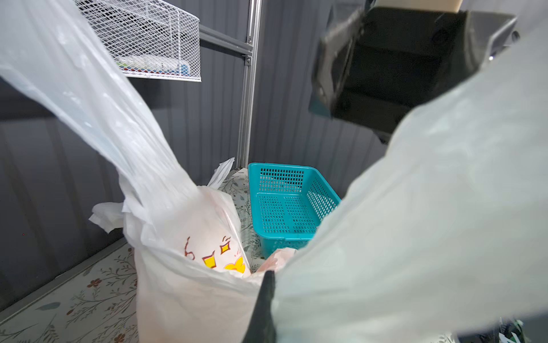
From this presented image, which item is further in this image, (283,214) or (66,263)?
(283,214)

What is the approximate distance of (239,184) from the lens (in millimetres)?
752

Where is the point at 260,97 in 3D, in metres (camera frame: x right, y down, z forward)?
(-0.055, -0.288, 0.797)

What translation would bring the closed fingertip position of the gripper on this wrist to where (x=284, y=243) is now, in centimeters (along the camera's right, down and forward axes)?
(2.3, 9.6, 31.8)

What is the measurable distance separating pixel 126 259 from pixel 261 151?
593mm

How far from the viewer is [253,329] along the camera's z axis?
0.204 ft

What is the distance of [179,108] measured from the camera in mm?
531

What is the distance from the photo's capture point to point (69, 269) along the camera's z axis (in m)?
0.40

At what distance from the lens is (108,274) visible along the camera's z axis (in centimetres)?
38.0

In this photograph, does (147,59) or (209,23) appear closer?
(147,59)

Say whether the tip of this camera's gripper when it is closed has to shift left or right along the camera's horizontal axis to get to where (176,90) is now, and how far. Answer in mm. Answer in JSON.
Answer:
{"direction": "left", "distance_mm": 258}

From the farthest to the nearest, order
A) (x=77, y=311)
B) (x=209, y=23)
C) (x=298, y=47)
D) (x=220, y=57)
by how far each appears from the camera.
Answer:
1. (x=298, y=47)
2. (x=220, y=57)
3. (x=209, y=23)
4. (x=77, y=311)

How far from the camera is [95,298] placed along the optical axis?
1.117ft

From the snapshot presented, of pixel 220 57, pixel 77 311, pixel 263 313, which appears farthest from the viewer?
pixel 220 57

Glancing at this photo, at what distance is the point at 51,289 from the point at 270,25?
866 mm

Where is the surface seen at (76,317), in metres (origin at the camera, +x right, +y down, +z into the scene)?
(-0.323, 0.224, 0.314)

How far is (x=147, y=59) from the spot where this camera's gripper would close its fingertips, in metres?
0.40

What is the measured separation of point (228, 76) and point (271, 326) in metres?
0.74

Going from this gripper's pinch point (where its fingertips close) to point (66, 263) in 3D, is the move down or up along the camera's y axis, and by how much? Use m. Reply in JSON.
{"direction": "down", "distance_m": 0.124}

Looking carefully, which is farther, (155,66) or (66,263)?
(66,263)

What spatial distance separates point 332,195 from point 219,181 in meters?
0.33

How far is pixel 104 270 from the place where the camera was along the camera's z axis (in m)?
0.39

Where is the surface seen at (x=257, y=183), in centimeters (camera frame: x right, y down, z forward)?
(-6.0, 4.3, 70.0)

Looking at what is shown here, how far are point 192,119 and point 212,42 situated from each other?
0.21 m

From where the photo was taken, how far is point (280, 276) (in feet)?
0.28

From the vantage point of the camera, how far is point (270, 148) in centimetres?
85.2

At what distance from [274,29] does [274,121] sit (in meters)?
0.30
